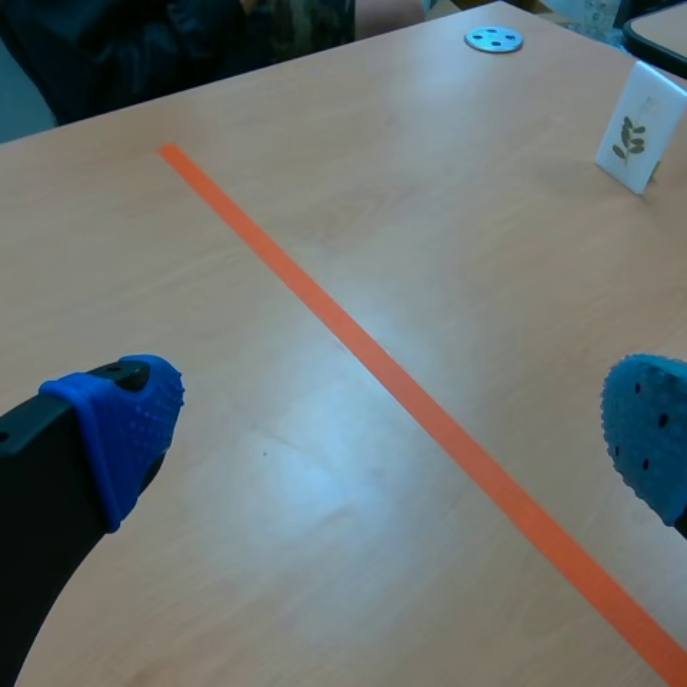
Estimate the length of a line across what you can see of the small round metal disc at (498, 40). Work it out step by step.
Real span ≈ 6.9 cm
Endpoints: (465, 40), (523, 40)
Apparent span = 523 - 465 = 58 px
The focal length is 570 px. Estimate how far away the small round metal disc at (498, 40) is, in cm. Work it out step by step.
Distance = focal length × real span / apparent span = 570 × 6.9 / 58 = 67.8 cm
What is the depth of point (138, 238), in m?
0.441
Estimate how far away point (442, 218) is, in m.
0.465
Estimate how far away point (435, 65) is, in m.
0.623
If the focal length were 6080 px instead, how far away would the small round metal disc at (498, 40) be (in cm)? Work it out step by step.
Distance = focal length × real span / apparent span = 6080 × 6.9 / 58 = 723.3 cm
